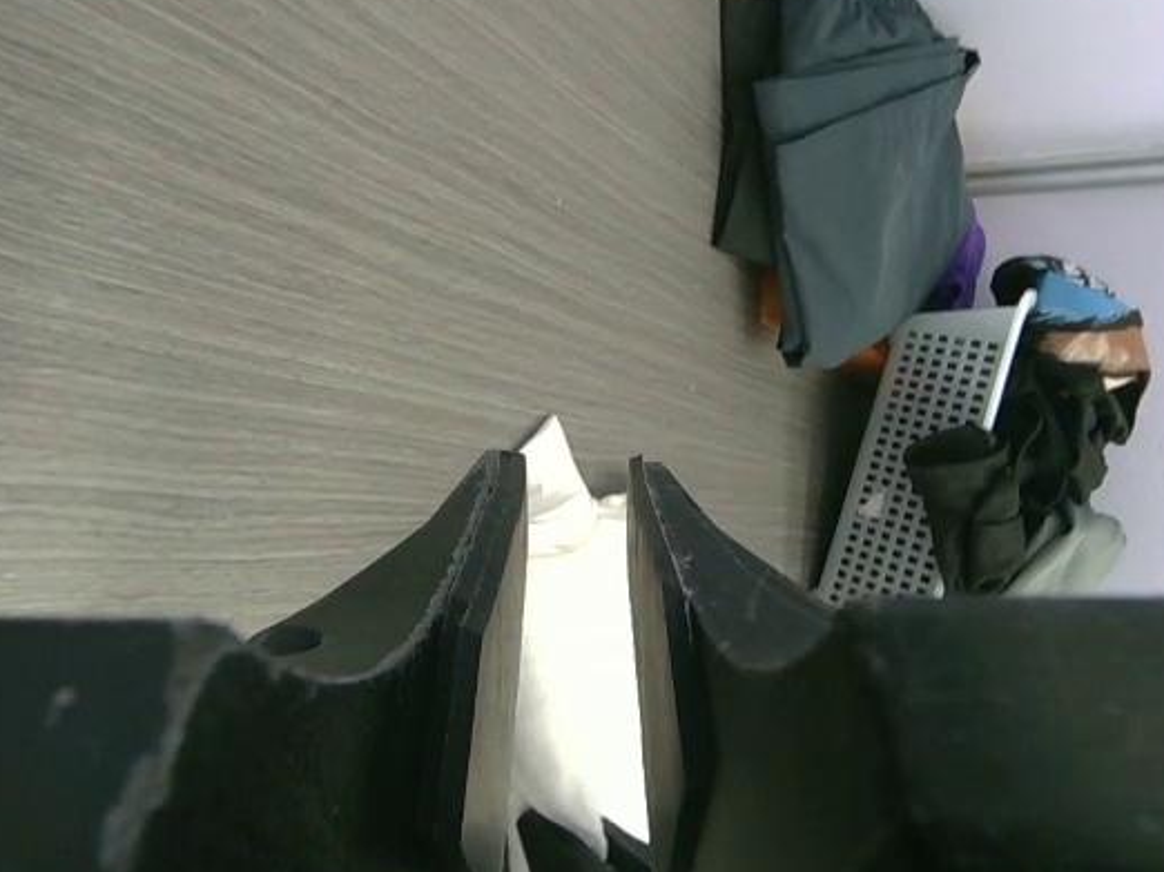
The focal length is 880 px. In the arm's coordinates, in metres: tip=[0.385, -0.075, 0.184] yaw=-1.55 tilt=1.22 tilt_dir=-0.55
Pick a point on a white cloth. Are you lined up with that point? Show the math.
White cloth: at (578, 772)
Spot straight below the gripper: (79, 439)
Gap right in the picture ≈ 0.209 m
Gap up in the picture ≈ -0.160 m
Picture right, in the arm's axes = (cos(yaw), sin(yaw)) = (cos(-1.55), sin(-1.55)) = (0.021, -1.000)
Picture up, in the arm's axes = (-sin(yaw), cos(yaw)) = (1.000, 0.021)
Move = gap right × picture right + gap up × picture up = 0.209 × (0.021, -1.000) + (-0.160) × (1.000, 0.021) = (-0.156, -0.212) m
Goal = tip + move = (0.385, -0.075) + (-0.156, -0.212) = (0.229, -0.287) m
Distance to move = √((-0.156)² + (-0.212)²) = 0.263 m
Lined up (within 0.02 m)? 0.263 ≥ 0.02, so no
